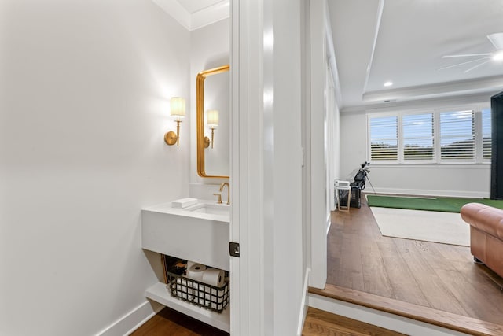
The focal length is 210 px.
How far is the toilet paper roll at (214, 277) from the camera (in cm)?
145.4
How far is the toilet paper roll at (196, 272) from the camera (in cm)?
153.3
